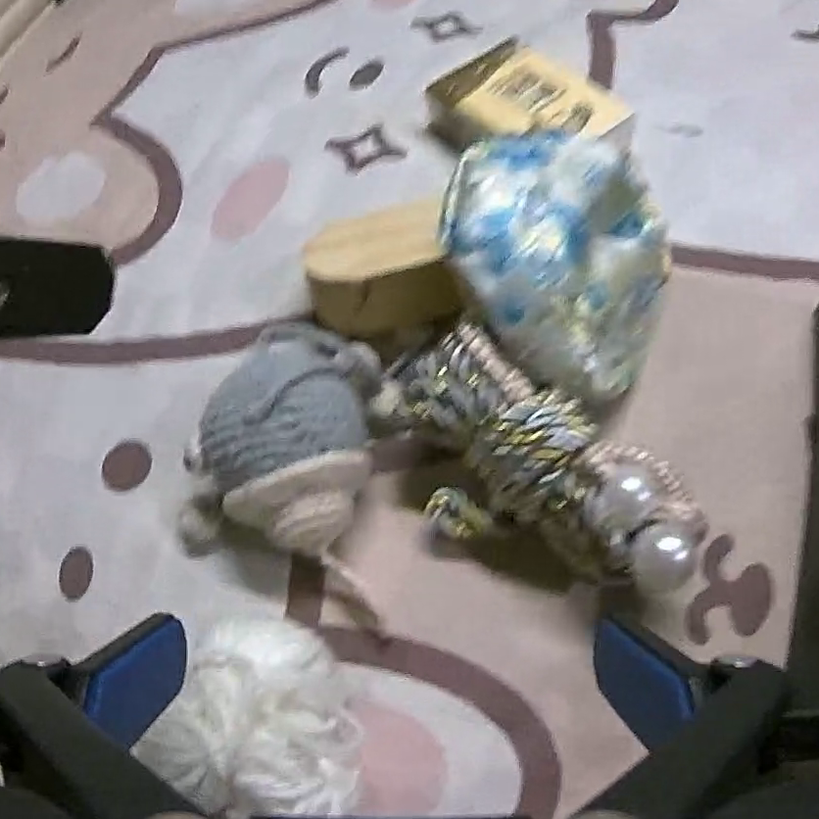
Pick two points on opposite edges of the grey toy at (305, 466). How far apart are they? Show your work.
Actual size ≈ 5.7 cm
Edge pixels: (186, 462), (371, 469)
Apparent size = √((371 - 186)² + (469 - 462)²) = 185 px
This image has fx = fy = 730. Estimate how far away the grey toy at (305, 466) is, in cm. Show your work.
Depth = focal length × actual size / apparent size = 730 × 5.7 / 185 = 22.5 cm
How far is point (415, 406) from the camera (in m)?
0.22
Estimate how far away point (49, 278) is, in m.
0.14
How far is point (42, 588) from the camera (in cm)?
24.7
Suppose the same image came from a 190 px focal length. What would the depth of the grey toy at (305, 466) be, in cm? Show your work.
Depth = focal length × actual size / apparent size = 190 × 5.7 / 185 = 5.9 cm
